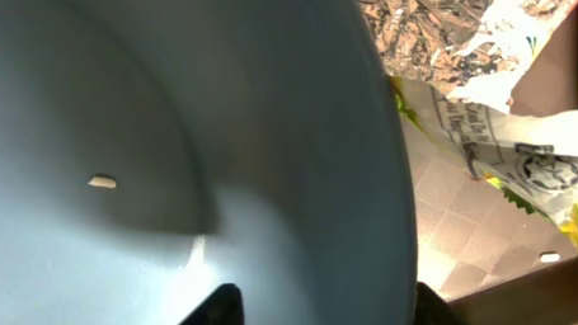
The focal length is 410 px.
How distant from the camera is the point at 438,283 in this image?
12.6cm

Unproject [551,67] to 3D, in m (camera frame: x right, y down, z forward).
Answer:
(0.070, -0.025, 0.104)

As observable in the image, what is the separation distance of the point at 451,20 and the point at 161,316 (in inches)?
4.25

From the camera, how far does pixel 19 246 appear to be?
11.2cm

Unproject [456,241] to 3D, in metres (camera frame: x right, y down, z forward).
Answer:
(0.051, 0.024, 0.122)

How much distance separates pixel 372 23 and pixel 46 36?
7.4cm

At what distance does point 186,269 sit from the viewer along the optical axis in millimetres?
113

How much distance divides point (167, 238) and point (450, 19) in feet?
0.292

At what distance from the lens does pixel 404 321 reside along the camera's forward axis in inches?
2.95

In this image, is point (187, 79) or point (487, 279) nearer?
point (187, 79)

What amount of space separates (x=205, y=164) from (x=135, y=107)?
21 millimetres

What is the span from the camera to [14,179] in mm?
106

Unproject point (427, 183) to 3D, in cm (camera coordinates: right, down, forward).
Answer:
(4.0, 0.6, 11.5)

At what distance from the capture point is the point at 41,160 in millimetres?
105

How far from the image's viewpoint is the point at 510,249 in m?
0.123

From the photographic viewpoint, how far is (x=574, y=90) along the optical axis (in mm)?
107

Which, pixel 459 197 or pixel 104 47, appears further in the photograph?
pixel 459 197

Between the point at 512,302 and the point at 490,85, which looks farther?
the point at 512,302

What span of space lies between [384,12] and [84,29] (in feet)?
0.224

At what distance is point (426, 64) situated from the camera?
0.320 ft

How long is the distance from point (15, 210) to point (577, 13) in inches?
5.94
